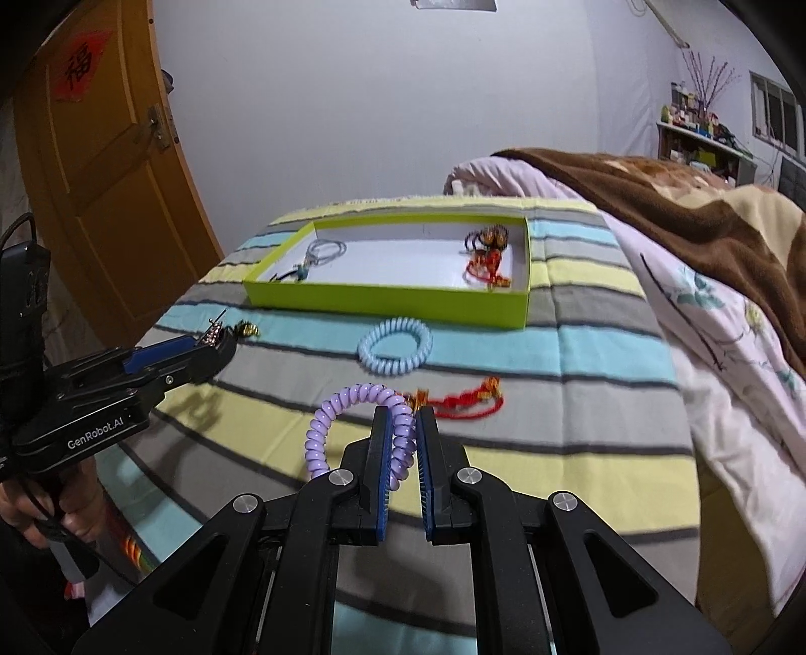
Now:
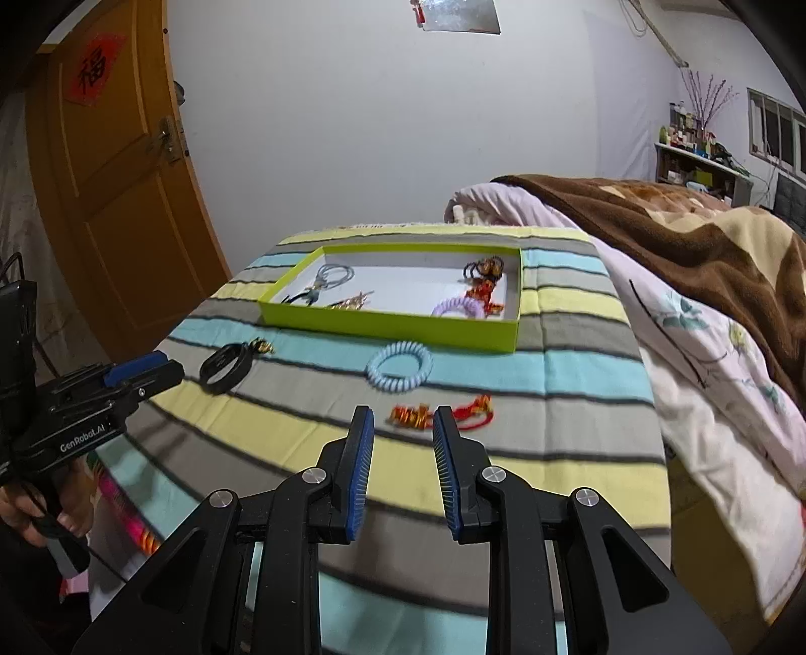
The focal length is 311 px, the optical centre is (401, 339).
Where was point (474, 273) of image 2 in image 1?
[476, 244]
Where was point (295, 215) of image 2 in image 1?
[290, 197]
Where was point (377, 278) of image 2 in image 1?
[372, 252]
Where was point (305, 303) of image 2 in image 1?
[294, 280]
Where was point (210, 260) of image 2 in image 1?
[203, 245]
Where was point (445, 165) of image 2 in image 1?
[443, 142]
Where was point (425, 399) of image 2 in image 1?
[424, 383]
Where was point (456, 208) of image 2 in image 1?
[455, 183]
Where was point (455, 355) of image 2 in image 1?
[458, 333]
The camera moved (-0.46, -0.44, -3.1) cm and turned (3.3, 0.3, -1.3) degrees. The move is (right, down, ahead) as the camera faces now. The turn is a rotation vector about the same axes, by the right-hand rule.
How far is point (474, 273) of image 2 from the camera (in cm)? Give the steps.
Same point in image 1: (476, 244)
Lens distortion: small
Without the rotation = (476, 244) rotated by (-3.3, -0.3, 1.3) degrees = (475, 265)
Disparity in y = 265 - 273 = -8 px, too small to triangulate
Depth: about 36.1 cm
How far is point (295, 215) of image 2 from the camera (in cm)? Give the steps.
Same point in image 1: (290, 197)
Lens distortion: too large to triangulate
Depth: about 130.9 cm
